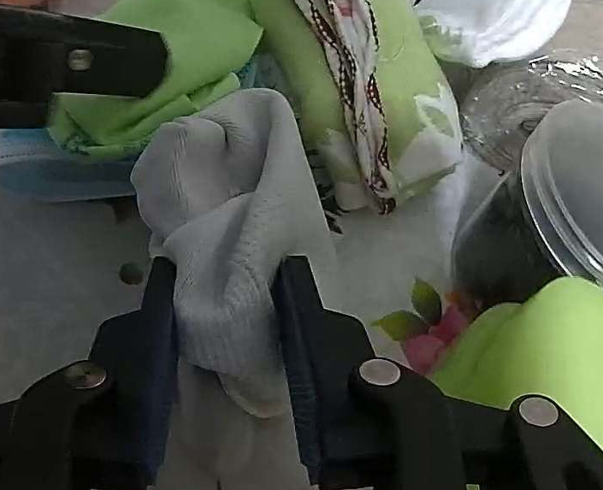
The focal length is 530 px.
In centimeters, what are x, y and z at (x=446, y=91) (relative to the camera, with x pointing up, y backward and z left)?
(5.1, -17.5, -5.2)

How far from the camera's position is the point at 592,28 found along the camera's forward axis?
0.171 metres

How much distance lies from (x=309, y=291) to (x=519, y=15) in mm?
111

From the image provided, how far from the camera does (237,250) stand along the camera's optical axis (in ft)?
0.377

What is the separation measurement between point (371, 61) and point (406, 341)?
0.290ft

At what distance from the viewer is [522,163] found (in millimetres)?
141

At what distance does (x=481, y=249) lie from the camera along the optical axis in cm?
17.0

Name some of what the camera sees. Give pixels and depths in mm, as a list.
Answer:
- grey sock [220,201]: 131 mm
- floral roll [348,64]: 153 mm
- green cloth [208,26]: 148 mm

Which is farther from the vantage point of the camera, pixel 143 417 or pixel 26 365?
pixel 26 365

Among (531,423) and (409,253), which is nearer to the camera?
(531,423)

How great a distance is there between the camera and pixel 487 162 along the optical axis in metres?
0.209

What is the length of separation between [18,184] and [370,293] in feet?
0.394

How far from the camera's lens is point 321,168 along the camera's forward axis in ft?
0.584

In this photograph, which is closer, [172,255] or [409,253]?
[172,255]

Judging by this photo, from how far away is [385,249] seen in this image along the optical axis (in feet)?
0.593

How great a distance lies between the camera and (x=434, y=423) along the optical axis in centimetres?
7.4

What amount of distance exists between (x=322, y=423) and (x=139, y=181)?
85 mm

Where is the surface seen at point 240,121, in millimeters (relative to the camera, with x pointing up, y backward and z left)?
(33, -138, 16)
